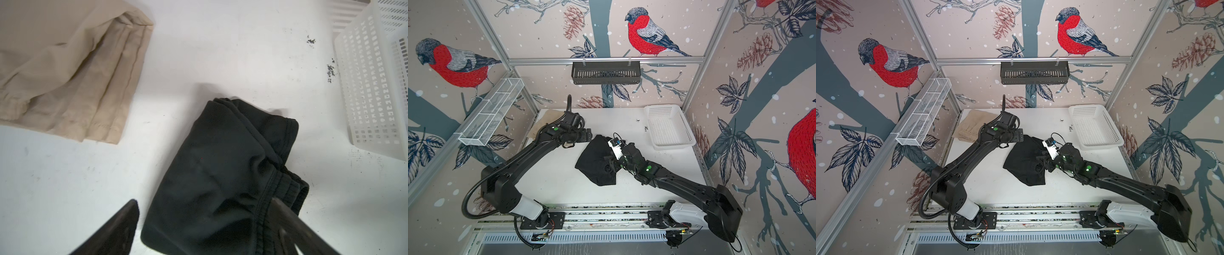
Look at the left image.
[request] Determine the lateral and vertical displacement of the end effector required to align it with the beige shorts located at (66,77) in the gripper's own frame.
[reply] Adjust 21cm to the left and 5cm up.
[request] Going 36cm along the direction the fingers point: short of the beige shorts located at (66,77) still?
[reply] No
